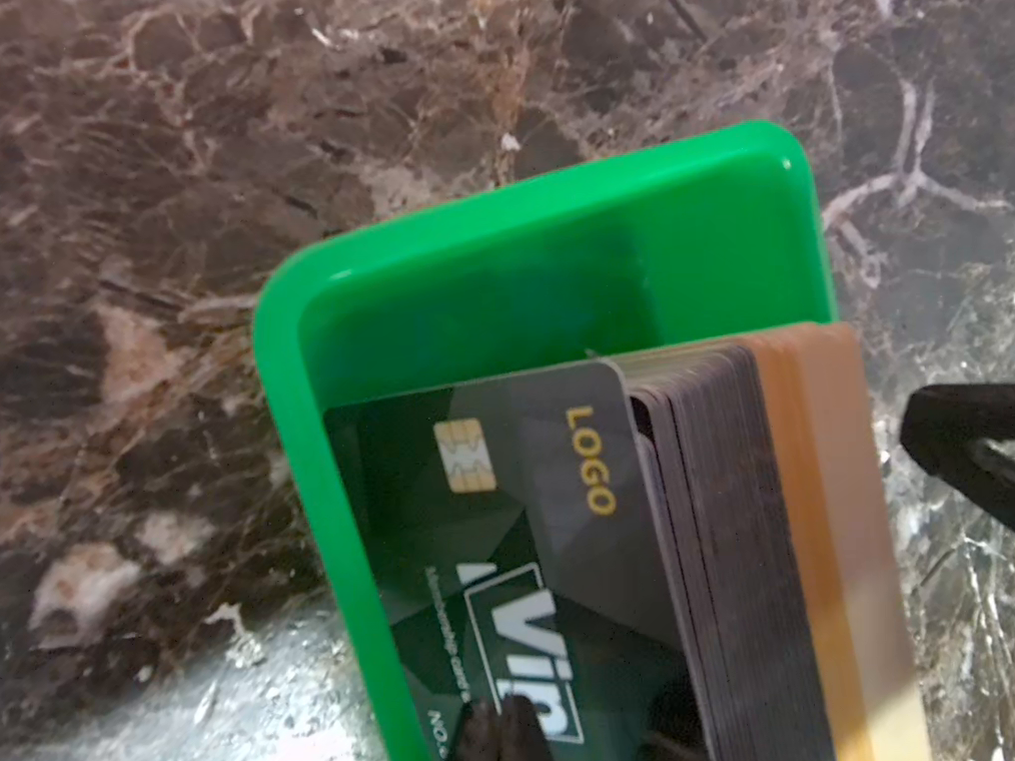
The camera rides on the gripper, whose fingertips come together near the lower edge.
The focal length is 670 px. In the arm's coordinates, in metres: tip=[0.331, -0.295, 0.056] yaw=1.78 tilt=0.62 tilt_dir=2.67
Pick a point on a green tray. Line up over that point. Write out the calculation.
Green tray: pixel (722, 233)
Spot straight below the gripper: (426, 664)
Offset right in the image ≈ 0.054 m
Offset up in the image ≈ 0.070 m
Image right, in the arm's axes = (cos(yaw), sin(yaw)) = (cos(1.78), sin(1.78)) = (-0.208, 0.978)
Image up, in the arm's axes = (-sin(yaw), cos(yaw)) = (-0.978, -0.208)
Move = offset right × image right + offset up × image up = 0.054 × (-0.208, 0.978) + 0.070 × (-0.978, -0.208) = (-0.080, 0.038) m
Target = tip + move = (0.331, -0.295) + (-0.080, 0.038) = (0.251, -0.257) m
Distance to move = √((-0.080)² + 0.038²) = 0.089 m
Lined up before moving (within 0.02 m)? 0.089 ≥ 0.02, so no
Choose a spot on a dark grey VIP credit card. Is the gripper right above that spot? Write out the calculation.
Dark grey VIP credit card: pixel (494, 480)
Spot straight below the gripper: (426, 664)
Offset right in the image ≈ 0.005 m
Offset up in the image ≈ 0.032 m
Image right, in the arm's axes = (cos(yaw), sin(yaw)) = (cos(1.78), sin(1.78)) = (-0.208, 0.978)
Image up, in the arm's axes = (-sin(yaw), cos(yaw)) = (-0.978, -0.208)
Move = offset right × image right + offset up × image up = 0.005 × (-0.208, 0.978) + 0.032 × (-0.978, -0.208) = (-0.032, -0.002) m
Target = tip + move = (0.331, -0.295) + (-0.032, -0.002) = (0.299, -0.297) m
Distance to move = √((-0.032)² + (-0.002)²) = 0.032 m
Lined up (within 0.02 m)? 0.032 ≥ 0.02, so no
